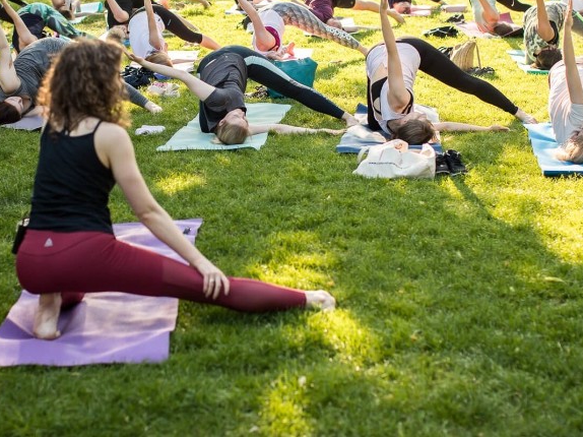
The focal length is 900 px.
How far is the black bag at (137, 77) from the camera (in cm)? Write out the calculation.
Opposite edges: (122, 77), (155, 77)
Real size ~ 39.5 cm
Size in the image = 155 - 122 = 33 px
Depth = focal length * real size / size in the image = 900 * 39.5 / 33 = 1077.3 cm
